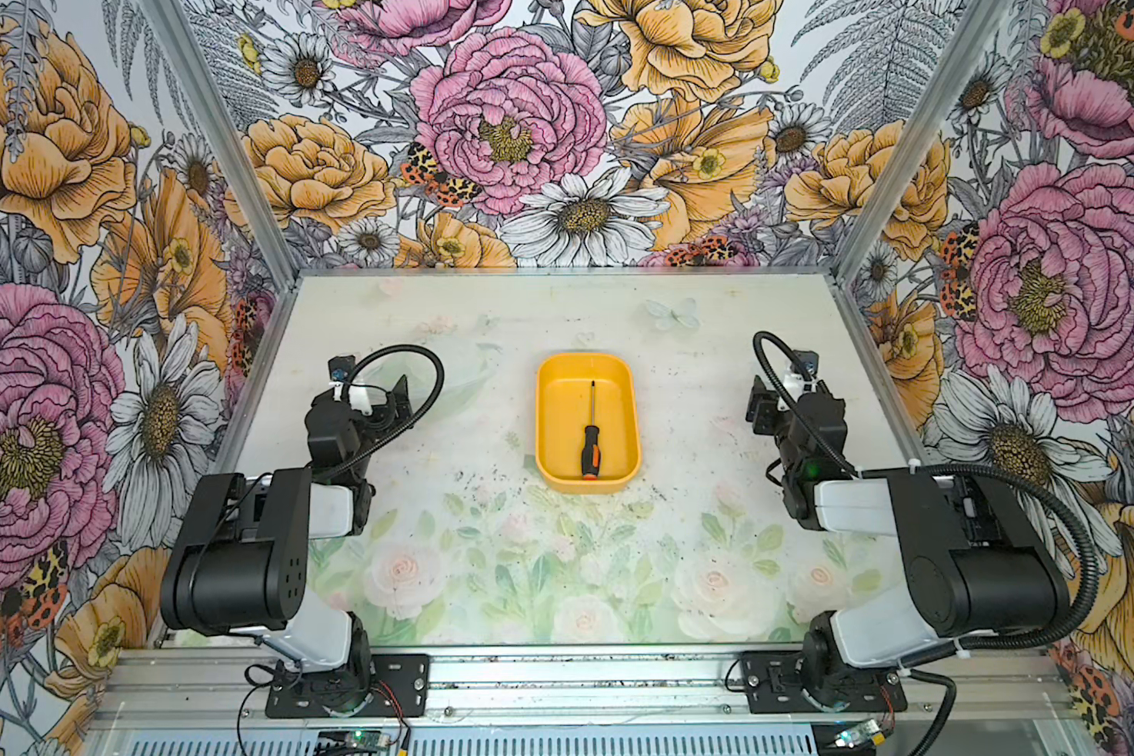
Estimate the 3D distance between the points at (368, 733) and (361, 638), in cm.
14.3
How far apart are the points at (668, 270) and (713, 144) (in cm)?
31.3
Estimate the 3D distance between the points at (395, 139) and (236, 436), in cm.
60.1
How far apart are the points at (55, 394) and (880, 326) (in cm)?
133.6
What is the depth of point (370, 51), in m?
0.923
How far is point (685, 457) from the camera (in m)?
0.976
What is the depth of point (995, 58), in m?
0.869
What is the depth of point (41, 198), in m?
0.660
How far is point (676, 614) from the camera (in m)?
0.816
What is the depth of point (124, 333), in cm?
79.2
